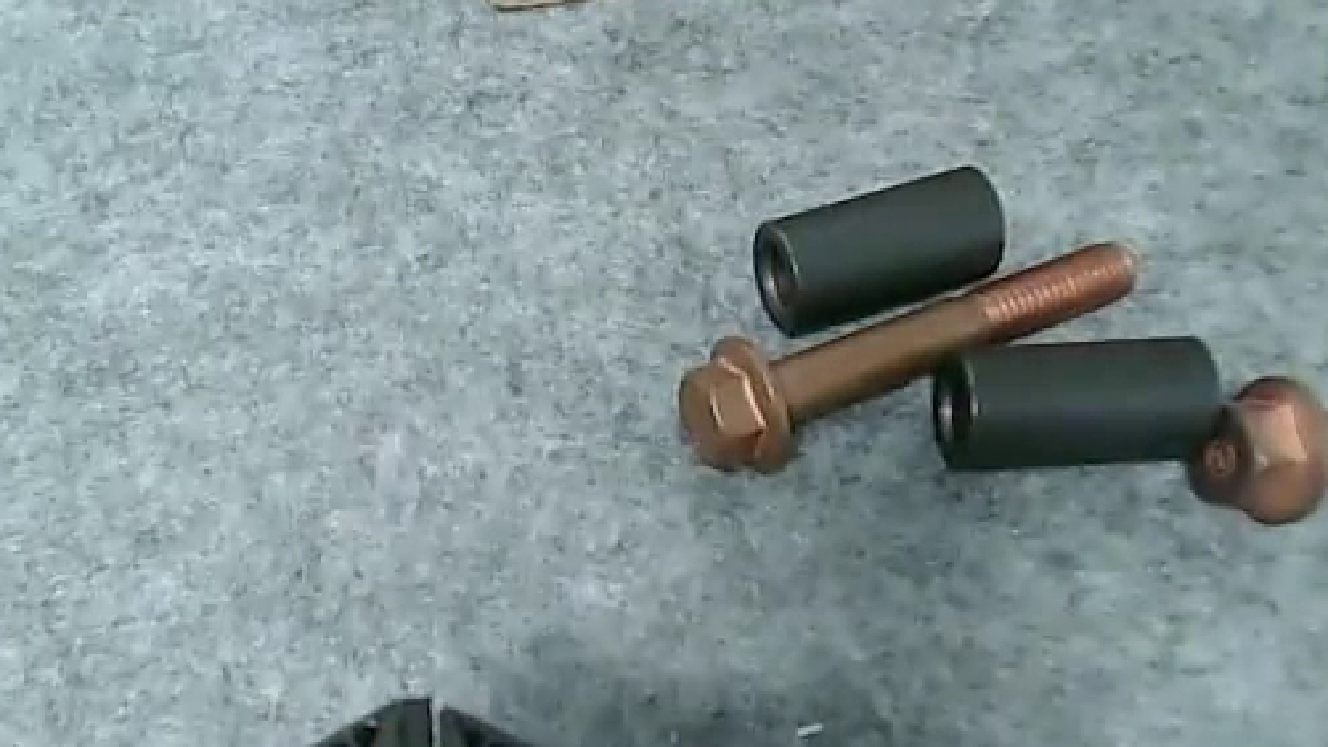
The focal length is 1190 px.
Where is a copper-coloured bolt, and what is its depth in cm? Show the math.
Position in the image: (1273, 456)
Endpoints: (1253, 518), (1310, 390)
Apparent size = √((1310 - 1253)² + (518 - 390)²) = 140 px
Physical size ≈ 1.9 cm
Depth = focal length · physical size / apparent size = 1190 · 1.9 / 140 = 16.1 cm
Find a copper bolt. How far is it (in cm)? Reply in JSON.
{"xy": [743, 403], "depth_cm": 17.1}
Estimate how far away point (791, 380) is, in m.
0.174
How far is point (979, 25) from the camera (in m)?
0.219
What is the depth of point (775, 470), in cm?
17.9
